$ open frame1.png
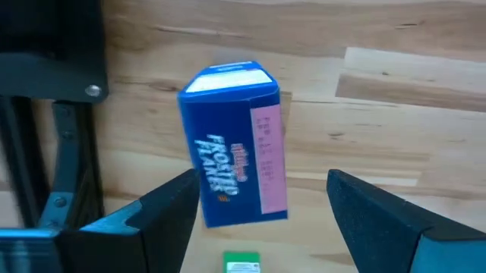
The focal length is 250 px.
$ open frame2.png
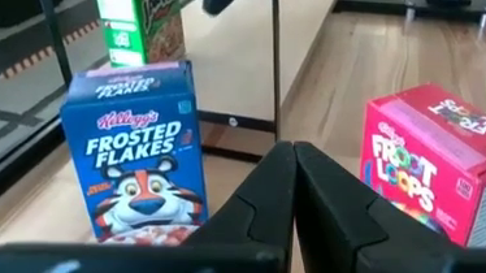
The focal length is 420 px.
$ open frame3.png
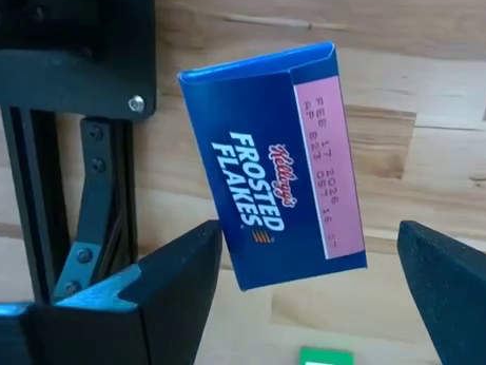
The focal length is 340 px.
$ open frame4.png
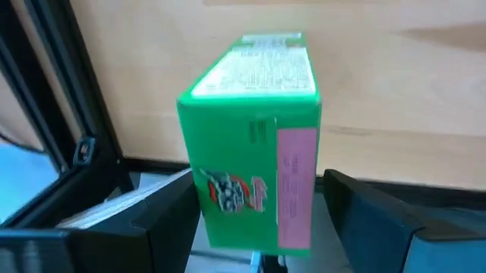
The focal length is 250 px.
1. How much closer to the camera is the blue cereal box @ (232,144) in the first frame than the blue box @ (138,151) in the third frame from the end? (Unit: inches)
5.5
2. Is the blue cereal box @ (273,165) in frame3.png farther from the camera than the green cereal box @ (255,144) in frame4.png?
yep
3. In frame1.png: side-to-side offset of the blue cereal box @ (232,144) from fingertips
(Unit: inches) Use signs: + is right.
-0.6
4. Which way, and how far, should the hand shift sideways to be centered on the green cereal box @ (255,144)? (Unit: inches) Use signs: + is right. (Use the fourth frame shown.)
-0.3
